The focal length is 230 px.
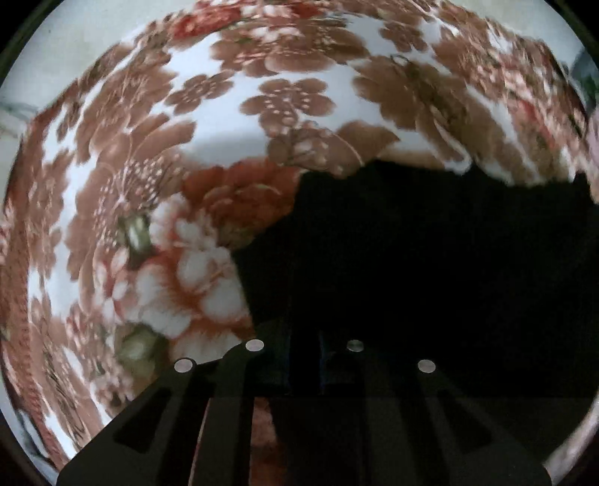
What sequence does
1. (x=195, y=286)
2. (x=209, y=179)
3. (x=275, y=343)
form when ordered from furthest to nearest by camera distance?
(x=209, y=179) → (x=195, y=286) → (x=275, y=343)

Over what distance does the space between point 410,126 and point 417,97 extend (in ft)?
0.200

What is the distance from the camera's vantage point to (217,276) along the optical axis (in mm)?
149

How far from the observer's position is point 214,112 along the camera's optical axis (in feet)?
0.628

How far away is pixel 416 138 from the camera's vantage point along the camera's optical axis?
18.2 centimetres

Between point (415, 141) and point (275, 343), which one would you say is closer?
point (275, 343)

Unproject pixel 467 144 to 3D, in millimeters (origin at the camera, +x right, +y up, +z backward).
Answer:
(176, 110, -183)

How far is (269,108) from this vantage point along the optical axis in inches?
7.42

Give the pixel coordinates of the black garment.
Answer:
(431, 269)

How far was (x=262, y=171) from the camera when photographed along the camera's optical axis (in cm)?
17.0

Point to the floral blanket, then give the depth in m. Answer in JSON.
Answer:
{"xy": [210, 157], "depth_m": 0.176}

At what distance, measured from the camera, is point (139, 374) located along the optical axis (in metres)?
0.130

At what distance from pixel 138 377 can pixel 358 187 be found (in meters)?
0.226

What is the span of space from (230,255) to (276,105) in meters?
0.149

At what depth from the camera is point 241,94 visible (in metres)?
0.197

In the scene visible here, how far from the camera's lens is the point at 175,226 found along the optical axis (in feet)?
0.522

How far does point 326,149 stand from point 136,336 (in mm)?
218

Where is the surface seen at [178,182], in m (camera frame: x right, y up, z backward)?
(-0.107, 0.055, -0.170)

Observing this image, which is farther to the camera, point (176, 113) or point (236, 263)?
point (176, 113)
